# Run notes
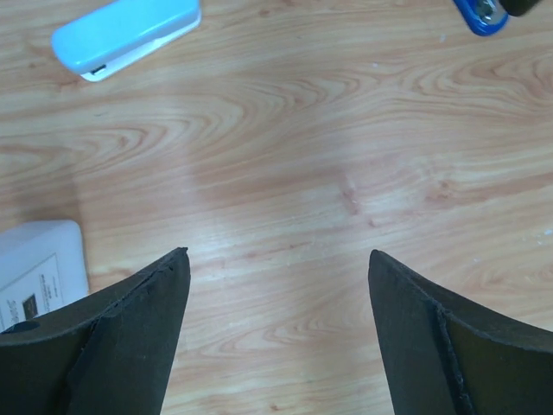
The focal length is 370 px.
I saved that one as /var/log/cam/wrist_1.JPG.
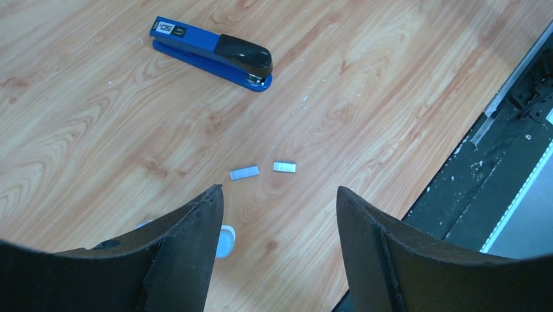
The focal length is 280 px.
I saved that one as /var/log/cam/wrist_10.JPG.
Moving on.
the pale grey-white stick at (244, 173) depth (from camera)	35.3 cm
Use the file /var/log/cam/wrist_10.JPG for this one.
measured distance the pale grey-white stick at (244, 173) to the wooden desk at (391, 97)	23.7 cm
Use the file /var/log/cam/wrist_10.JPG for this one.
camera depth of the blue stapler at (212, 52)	31.4 cm
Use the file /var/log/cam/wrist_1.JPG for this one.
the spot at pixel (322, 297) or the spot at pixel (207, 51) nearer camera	The spot at pixel (207, 51)
